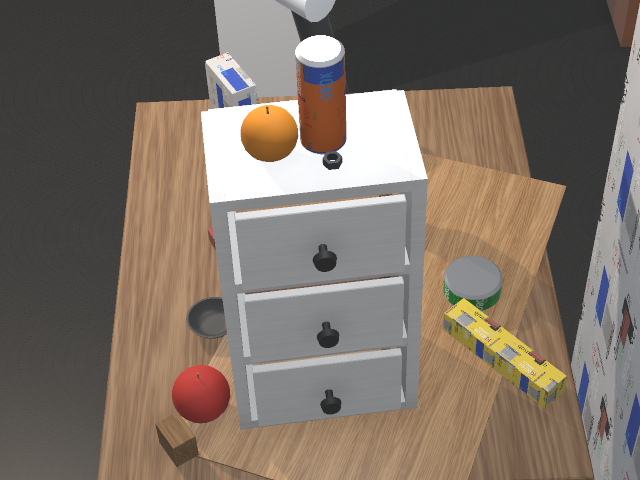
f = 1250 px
Operator: What's the z-distance of the box at (504, 353) from the camera? A rough figure will do. Tell me briefly.
Robot: It's about 6 feet away.
Operator: What's the z-distance of the nut at (332, 156) from the camera? A rough figure will do. Tell me briefly.
Robot: It's about 5 feet away.
Operator: What's the z-distance of the can at (321, 93) from the camera? A rough figure will do. Tell me briefly.
Robot: It's about 4 feet away.
Operator: What's the z-distance of the bowl at (207, 318) from the camera? A rough figure will do. Tell me briefly.
Robot: It's about 6 feet away.
Operator: What's the z-distance of point (545, 403) from the camera? A rough figure will do. Tell me briefly.
Robot: It's about 6 feet away.
Operator: What's the z-distance of point (283, 143) from the camera? A rough figure will do. Tell me briefly.
Robot: It's about 5 feet away.
Operator: Find the distance between point (184, 393) and the camera. A rough figure will do. Tell me briefly.
Robot: 5 feet, roughly.
